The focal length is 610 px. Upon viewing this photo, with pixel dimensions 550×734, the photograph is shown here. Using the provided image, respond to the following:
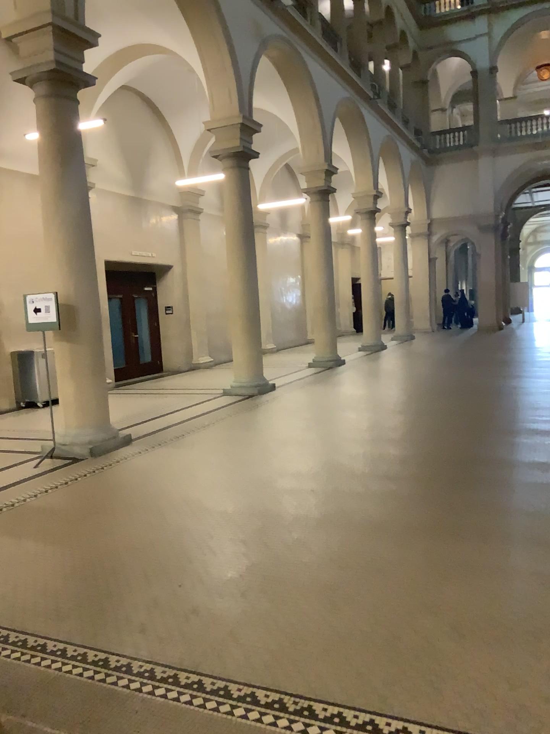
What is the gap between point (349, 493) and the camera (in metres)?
4.77

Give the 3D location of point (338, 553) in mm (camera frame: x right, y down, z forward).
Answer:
(390, 1180, 3695)

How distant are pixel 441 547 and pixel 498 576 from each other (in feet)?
1.48

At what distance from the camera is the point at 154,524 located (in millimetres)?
4352

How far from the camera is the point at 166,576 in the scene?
3.52 metres

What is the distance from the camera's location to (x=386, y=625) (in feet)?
9.40

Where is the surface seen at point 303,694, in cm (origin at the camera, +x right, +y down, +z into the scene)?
(12, 132, 240)

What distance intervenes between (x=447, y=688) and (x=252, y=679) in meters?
0.78

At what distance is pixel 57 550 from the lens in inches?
157

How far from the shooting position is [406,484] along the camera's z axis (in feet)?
16.0

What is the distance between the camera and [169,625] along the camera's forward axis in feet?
9.77

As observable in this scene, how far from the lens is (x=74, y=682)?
8.44 ft

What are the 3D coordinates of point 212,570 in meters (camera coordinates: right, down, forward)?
(-0.36, 1.24, 3.56)

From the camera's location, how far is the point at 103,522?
4.47 metres
